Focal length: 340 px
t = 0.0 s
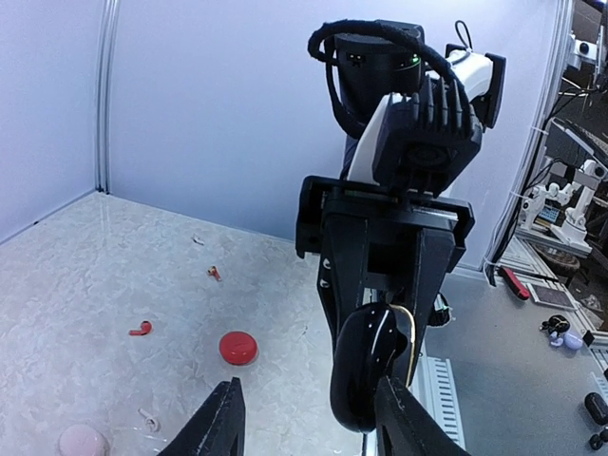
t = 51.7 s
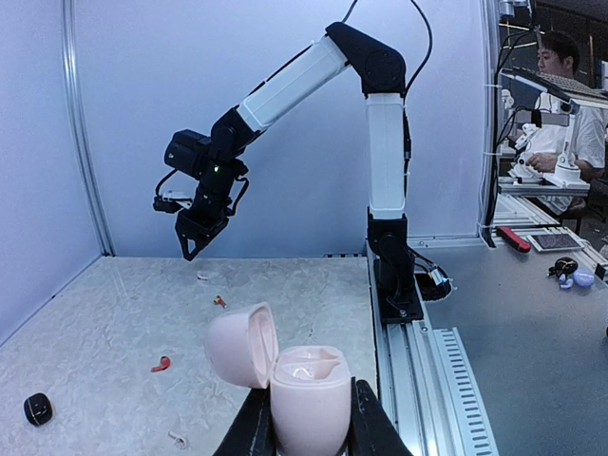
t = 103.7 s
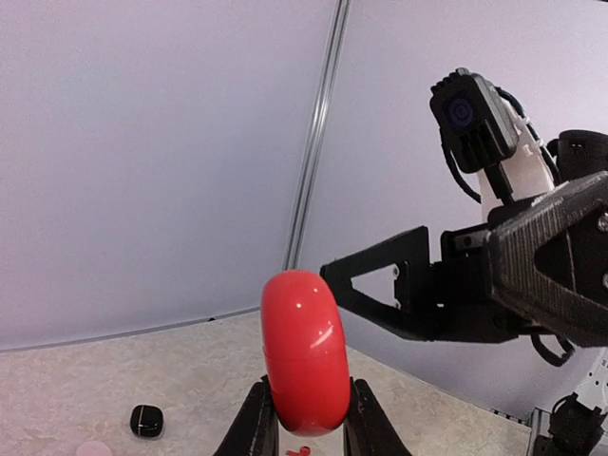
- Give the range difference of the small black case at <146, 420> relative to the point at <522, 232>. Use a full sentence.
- The small black case at <146, 420> is farther from the camera than the point at <522, 232> by 28.0 centimetres.
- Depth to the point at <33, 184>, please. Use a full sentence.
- The range from the camera to the point at <33, 184> is 41.8 centimetres.
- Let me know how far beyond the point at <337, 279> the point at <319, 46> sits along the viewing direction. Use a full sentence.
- The distance from the camera to the point at <319, 46> exceeds that to the point at <337, 279> by 69.1 centimetres.
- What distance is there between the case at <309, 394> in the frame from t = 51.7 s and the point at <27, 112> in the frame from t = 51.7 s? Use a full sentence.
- Measured point to point, the case at <309, 394> in the frame from t = 51.7 s and the point at <27, 112> in the frame from t = 51.7 s are 87.4 centimetres apart.
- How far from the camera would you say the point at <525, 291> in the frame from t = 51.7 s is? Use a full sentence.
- In camera coordinates, the point at <525, 291> in the frame from t = 51.7 s has a depth of 52.6 centimetres.
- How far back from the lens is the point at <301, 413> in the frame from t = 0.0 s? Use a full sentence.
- The point at <301, 413> in the frame from t = 0.0 s has a depth from the camera of 34.6 centimetres.
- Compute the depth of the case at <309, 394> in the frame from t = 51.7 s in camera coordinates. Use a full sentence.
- From where the picture was taken, the case at <309, 394> in the frame from t = 51.7 s is about 6.8 centimetres away.
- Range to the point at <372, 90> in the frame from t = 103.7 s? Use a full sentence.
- Seen from the camera, the point at <372, 90> in the frame from t = 103.7 s lies at a depth of 80.3 centimetres.
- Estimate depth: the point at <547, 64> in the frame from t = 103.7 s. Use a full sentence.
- Seen from the camera, the point at <547, 64> in the frame from t = 103.7 s lies at a depth of 52.3 centimetres.
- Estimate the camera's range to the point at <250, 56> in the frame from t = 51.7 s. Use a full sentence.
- The distance from the camera to the point at <250, 56> in the frame from t = 51.7 s is 65.3 centimetres.
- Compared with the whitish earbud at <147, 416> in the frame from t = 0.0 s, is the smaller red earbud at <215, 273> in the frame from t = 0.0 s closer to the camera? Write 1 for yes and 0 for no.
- 0
